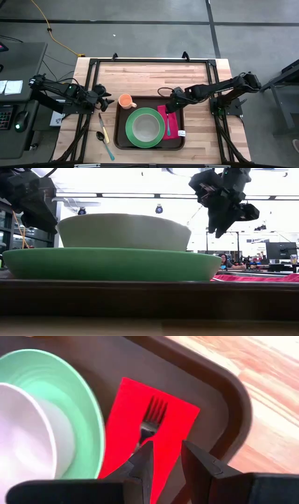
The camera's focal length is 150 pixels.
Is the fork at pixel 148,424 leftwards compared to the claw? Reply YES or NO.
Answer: YES
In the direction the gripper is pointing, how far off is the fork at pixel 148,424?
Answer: 10.2 centimeters
